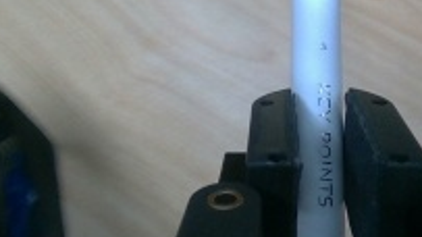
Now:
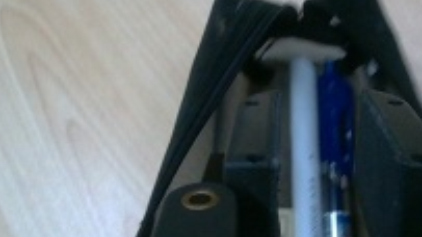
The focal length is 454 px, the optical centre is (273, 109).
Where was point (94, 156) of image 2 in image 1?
out of view
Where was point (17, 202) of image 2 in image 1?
out of view
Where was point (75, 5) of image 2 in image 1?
out of view
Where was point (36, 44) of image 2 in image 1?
out of view
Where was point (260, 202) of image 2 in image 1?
on the gripper
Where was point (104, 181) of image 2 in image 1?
out of view
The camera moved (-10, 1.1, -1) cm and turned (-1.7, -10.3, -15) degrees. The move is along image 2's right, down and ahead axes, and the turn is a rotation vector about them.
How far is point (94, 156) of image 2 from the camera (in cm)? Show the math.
Match in image 1: out of view, so can't triangulate
Depth ≈ 21.7 cm
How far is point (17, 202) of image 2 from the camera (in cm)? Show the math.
Match in image 1: out of view, so can't triangulate
Depth ≈ 21.1 cm
